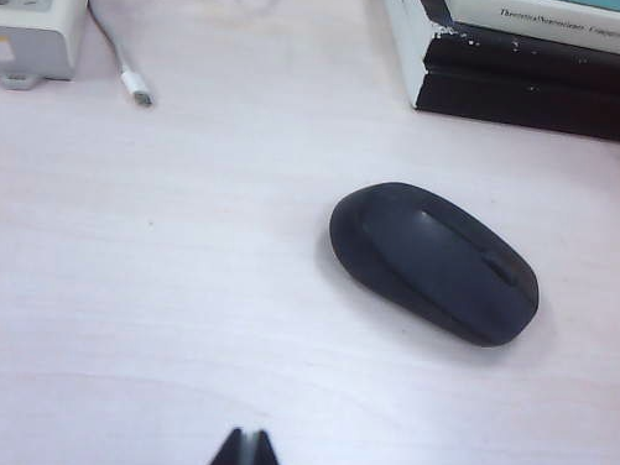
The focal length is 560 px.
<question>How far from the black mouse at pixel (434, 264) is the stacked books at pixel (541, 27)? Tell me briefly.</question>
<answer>Approximately 0.219 metres.</answer>
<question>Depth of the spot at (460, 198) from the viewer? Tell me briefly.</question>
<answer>Maybe 0.300 metres.</answer>
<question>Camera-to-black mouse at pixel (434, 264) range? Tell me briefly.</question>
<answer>It's roughly 0.226 metres from the lens.</answer>
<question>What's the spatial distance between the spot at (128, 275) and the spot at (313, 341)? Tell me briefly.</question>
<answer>0.080 metres or so.</answer>
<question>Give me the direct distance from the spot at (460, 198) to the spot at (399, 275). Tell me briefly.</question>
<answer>~0.090 metres</answer>
